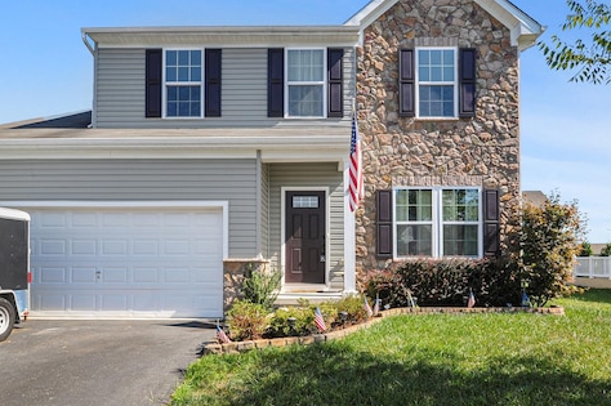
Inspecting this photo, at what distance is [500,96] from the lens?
12575mm

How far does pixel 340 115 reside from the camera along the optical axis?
12.5 meters

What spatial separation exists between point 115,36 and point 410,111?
718 cm

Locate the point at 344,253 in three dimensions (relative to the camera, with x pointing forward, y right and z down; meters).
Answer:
(11.65, 0.86, 1.10)

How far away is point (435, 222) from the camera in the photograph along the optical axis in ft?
40.4

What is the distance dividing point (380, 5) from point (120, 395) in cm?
1035

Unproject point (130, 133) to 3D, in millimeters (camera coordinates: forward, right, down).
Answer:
(11979, -3930, -1566)

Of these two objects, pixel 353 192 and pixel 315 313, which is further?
pixel 353 192

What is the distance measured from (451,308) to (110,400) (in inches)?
278

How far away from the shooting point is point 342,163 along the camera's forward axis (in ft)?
38.5

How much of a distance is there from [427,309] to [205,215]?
191 inches

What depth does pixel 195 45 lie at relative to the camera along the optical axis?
41.7ft

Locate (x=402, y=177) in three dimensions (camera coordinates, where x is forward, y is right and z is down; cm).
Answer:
(1246, 228, -60)

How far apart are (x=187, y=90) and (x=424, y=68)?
5.67m

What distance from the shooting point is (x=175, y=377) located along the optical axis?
253 inches

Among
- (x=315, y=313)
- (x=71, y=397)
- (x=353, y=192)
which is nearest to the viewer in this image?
(x=71, y=397)

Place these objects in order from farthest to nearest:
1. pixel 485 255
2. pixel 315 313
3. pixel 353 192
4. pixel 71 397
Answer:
1. pixel 485 255
2. pixel 353 192
3. pixel 315 313
4. pixel 71 397

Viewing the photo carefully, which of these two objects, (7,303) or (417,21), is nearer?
(7,303)

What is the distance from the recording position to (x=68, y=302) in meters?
10.9

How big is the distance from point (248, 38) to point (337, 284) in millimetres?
6123

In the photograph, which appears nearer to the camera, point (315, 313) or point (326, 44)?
point (315, 313)

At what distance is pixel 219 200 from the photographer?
10790 mm

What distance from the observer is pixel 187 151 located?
1082cm
